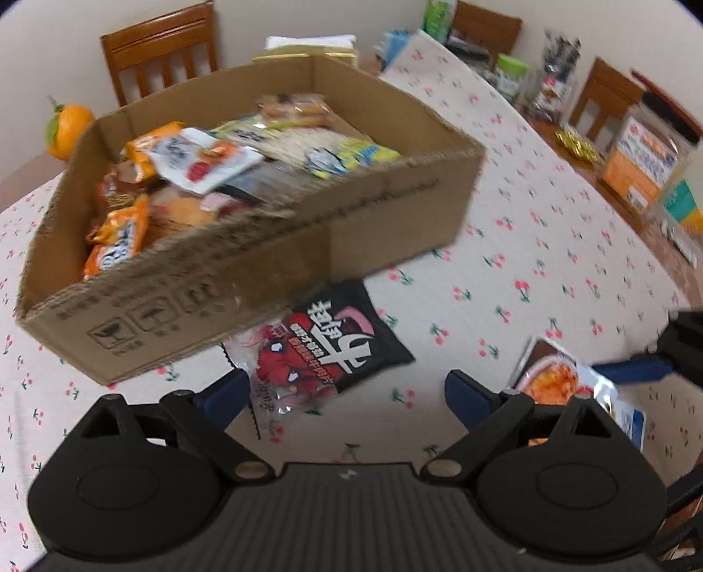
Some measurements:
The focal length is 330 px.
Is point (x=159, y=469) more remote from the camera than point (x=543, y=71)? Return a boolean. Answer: false
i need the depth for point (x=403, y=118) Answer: around 0.210 metres
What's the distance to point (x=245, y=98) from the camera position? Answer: around 0.287 metres
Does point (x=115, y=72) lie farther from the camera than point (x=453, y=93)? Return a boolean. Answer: true
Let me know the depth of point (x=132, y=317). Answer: around 0.122 metres
